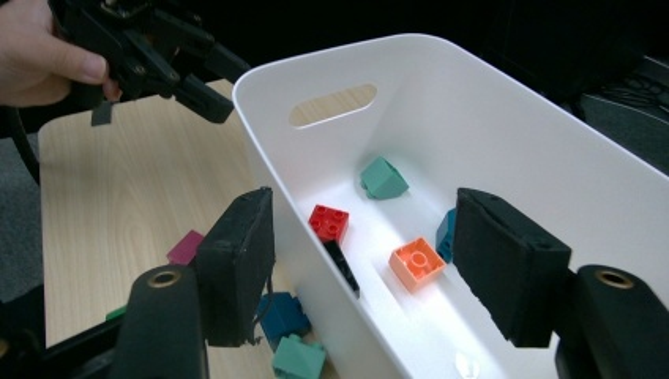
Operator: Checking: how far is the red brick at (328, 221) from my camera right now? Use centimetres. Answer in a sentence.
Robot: In this image, the depth of the red brick at (328, 221) is roughly 29.9 cm.
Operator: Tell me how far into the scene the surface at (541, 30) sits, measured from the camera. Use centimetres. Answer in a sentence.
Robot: In camera coordinates, the surface at (541, 30) has a depth of 149.7 cm.
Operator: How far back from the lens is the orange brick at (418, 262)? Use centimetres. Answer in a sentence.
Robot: Along the camera's viewing axis, the orange brick at (418, 262) is 28.3 cm out.
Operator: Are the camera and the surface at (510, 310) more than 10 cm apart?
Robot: nope
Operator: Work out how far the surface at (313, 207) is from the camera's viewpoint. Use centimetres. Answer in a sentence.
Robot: The camera depth at the surface at (313, 207) is 33.6 cm.
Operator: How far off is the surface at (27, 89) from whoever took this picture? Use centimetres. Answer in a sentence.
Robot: As far as I can tell, the surface at (27, 89) is 25.4 cm from the camera.
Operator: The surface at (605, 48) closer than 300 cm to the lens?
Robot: yep
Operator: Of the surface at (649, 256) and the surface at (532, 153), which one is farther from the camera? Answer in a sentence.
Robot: Looking at the surface at (532, 153) and the surface at (649, 256), the one further back is the surface at (532, 153).
